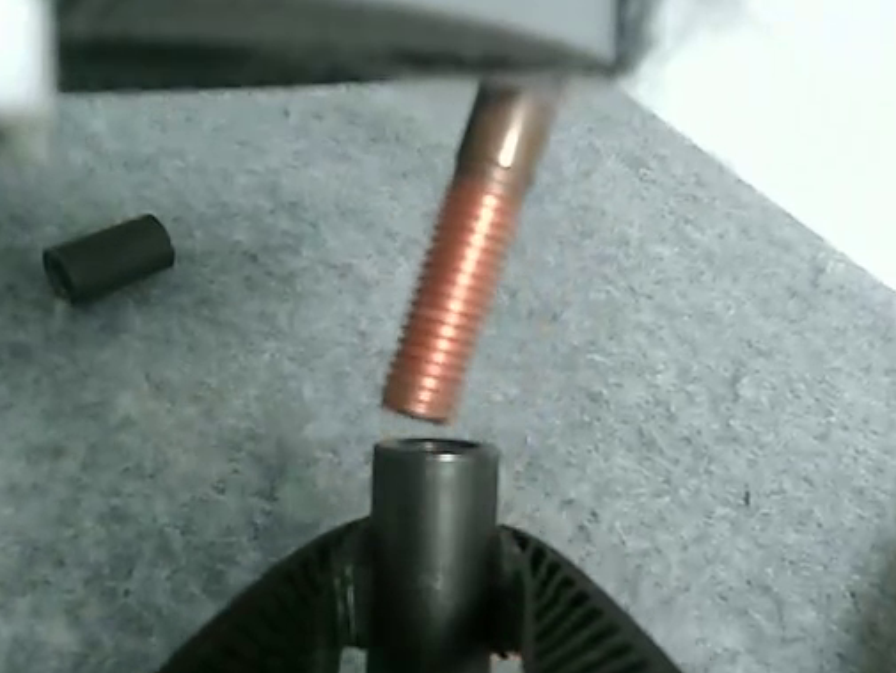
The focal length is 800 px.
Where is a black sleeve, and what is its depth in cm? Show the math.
Pixel: (432, 562)
Edge pixels: (371, 570), (500, 572)
Span in pixels = √((500 − 371)² + (572 − 570)²) = 129 px
Real span ≈ 1.9 cm
Depth = focal length × real span ÷ span in pixels = 800 × 1.9 ÷ 129 = 11.8 cm
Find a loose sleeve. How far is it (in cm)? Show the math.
Pixel: (107, 260)
Edge pixels: (98, 230), (120, 289)
Span in pixels = √((120 − 98)² + (289 − 230)²) = 63 px
Real span ≈ 1.9 cm
Depth = focal length × real span ÷ span in pixels = 800 × 1.9 ÷ 63 = 24.1 cm
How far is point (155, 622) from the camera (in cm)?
18.5
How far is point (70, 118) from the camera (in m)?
0.289
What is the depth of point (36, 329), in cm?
22.6
